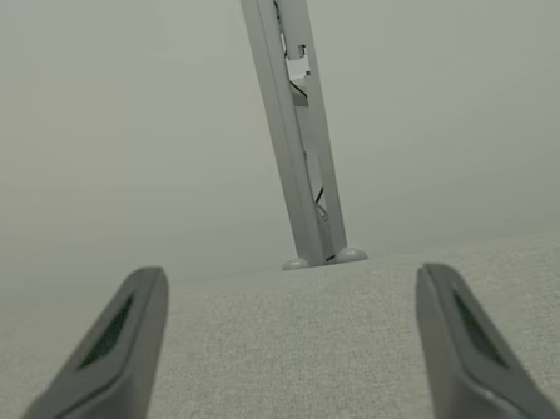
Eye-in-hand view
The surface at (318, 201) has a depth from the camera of 78 cm.
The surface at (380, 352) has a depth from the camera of 35 cm.
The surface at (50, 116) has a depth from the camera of 75 cm.
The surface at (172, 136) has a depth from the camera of 75 cm.
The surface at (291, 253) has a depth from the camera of 80 cm.
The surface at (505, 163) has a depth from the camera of 73 cm.
